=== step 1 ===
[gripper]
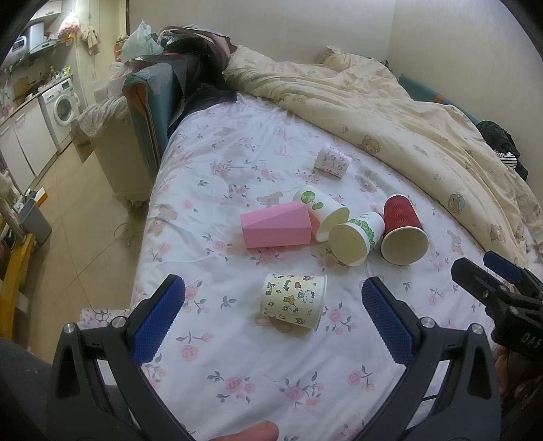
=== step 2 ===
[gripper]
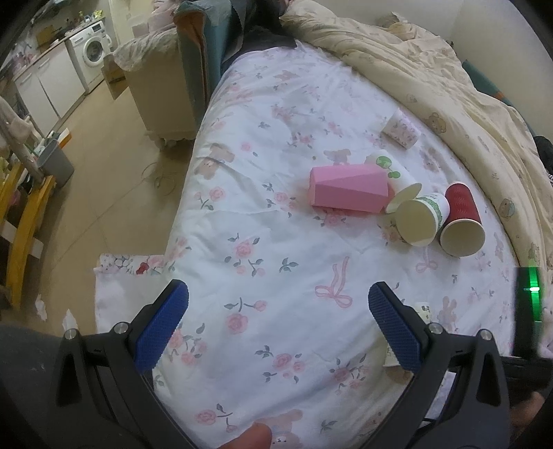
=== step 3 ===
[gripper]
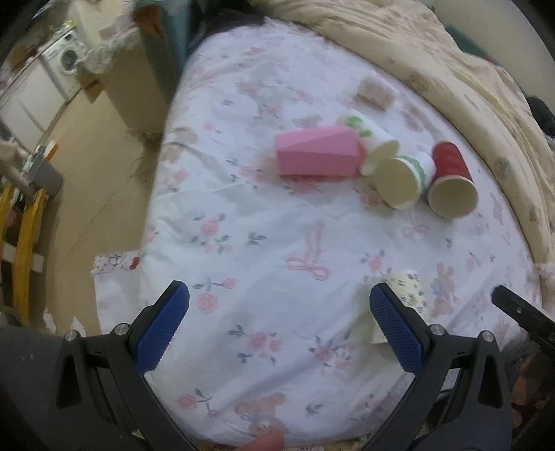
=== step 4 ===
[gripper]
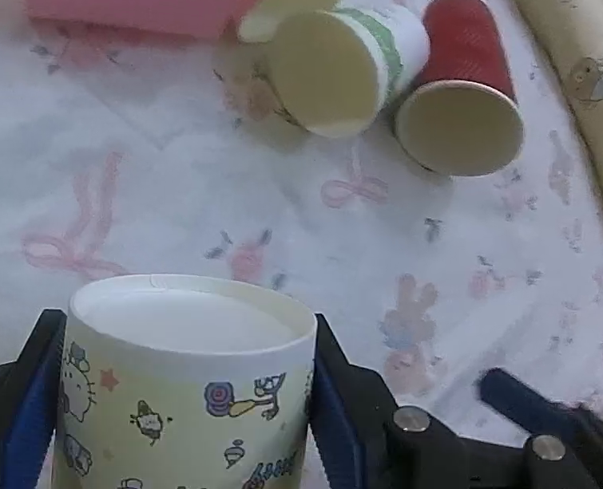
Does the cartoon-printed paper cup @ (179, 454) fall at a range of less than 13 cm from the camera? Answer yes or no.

yes

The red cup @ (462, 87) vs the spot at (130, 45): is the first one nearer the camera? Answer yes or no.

no

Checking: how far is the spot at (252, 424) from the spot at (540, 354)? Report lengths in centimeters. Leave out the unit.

37.9

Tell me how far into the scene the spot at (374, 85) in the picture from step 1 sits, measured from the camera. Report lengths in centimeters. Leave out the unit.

92.0

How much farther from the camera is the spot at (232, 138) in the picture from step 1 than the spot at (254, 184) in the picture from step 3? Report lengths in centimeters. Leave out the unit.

24.4

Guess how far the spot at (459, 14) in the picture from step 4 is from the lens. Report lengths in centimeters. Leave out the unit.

31.2

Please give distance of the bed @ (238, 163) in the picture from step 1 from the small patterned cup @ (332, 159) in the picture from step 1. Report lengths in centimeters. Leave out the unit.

20.8

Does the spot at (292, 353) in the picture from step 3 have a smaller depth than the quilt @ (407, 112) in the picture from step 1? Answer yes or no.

yes

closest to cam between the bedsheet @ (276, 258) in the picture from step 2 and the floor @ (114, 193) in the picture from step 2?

bedsheet

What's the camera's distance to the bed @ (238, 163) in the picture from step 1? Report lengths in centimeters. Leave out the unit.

45.0

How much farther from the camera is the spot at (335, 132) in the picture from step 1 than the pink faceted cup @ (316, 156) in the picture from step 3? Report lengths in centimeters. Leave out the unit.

34.1

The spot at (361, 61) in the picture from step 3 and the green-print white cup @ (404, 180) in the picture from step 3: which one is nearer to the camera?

green-print white cup @ (404, 180) in the picture from step 3

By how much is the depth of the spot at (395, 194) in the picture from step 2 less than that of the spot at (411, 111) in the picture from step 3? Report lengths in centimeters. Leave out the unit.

10.3

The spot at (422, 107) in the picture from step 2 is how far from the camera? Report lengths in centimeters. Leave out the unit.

40.3

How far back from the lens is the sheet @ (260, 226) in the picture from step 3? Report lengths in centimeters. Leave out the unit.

24.3

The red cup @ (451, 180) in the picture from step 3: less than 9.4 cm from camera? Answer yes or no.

no

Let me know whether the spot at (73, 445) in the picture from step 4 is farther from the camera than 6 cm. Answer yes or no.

yes

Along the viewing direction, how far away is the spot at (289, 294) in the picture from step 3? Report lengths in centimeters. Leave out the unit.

21.5

